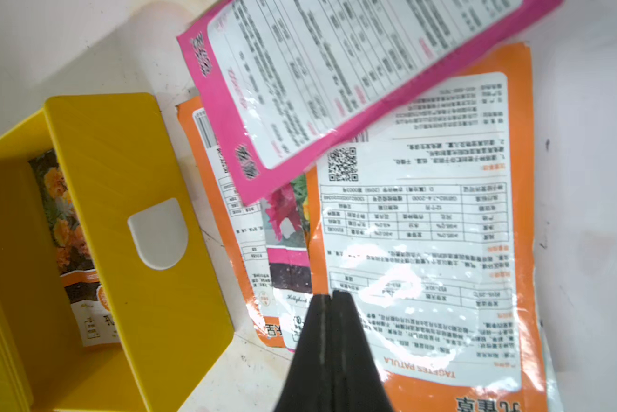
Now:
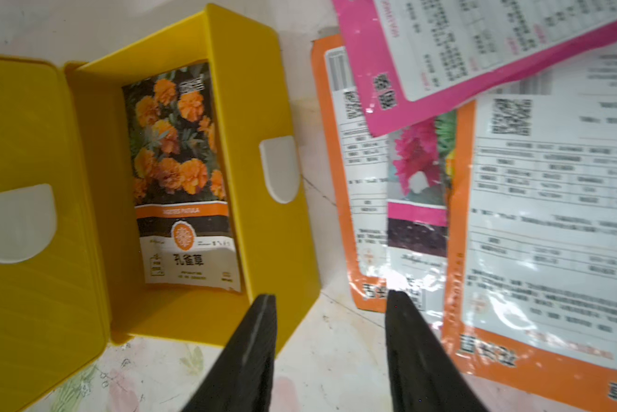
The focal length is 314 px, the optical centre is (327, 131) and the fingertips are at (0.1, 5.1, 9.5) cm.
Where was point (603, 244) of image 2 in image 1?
[433, 274]
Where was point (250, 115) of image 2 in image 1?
[116, 192]
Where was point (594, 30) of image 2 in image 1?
[399, 87]
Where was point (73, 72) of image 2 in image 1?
out of view
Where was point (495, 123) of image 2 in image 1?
[331, 171]
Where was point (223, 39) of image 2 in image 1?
[72, 129]
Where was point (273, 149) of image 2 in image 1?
[145, 220]
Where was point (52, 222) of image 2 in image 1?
out of view
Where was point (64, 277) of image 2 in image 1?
out of view
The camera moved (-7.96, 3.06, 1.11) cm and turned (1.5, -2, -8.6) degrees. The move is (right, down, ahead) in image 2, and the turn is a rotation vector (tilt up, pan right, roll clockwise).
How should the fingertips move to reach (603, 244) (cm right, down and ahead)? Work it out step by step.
In image 1: (433, 274)
Lens distortion: small
Corrected for the turn = (433, 274) rotated by (-1.5, 2, 8.6) degrees = (423, 301)
Shift in x = 423 − 603 = -180 px
Pixels from centre = 423 − 327 = 96 px
Depth = (focal length × move right − pixels from centre × move ahead) / shift = (314 × (-7.96) − 96 × 1.11) / (-180) = (-2499.44 − 106.56) / (-180) = -2606 / (-180) = 14.5 cm
Right of the camera ≈ 12.8 cm
Down from the camera ≈ 4.9 cm
Offset = (right, down, depth) − fingertips = (12.8, 4.9, 14.5) − (0.1, 5.1, 9.5) = (12.7, -0.2, 5.0) cm
If I closed now, would that point be between the fingertips? no
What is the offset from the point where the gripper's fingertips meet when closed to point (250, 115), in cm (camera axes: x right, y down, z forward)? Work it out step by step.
In image 1: (116, 192)
Lens distortion: small
Corrected for the turn = (116, 192) rotated by (-1.5, 2, 8.6) degrees = (124, 168)
Shift in x = 124 − 250 = -126 px
Pixels from centre = 124 − 327 = -203 px
Depth = (focal length × move right − pixels from centre × move ahead) / shift = (314 × (-7.96) − (-203) × 1.11) / (-126) = (-2499.44 − (-225.33)) / (-126) = -2274.11 / (-126) = 18.0 cm
Right of the camera = (x − centre x) × depth / focal length = (250 − 327) × 18.0 / 314 = -4.4 cm
Down from the camera = (y − centre y) × depth / focal length = (115 − 131) × 18.0 / 314 = -0.9 cm
Offset = (right, down, depth) − fingertips = (-4.4, -0.9, 18.0) − (0.1, 5.1, 9.5) = (-4.5, -6.0, 8.5) cm
If I closed now, would that point be between the fingertips? no
